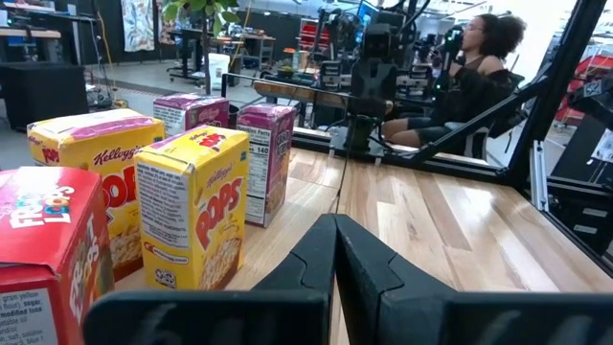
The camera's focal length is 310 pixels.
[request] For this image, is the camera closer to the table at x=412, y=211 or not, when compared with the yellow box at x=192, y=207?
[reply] Nope.
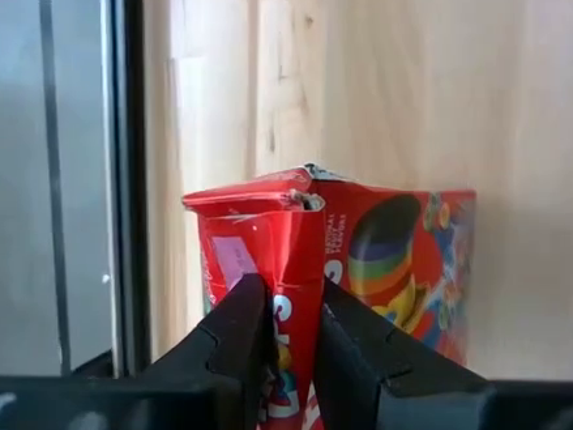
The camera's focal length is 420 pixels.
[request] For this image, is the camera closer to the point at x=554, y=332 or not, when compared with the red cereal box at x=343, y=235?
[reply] Nope.
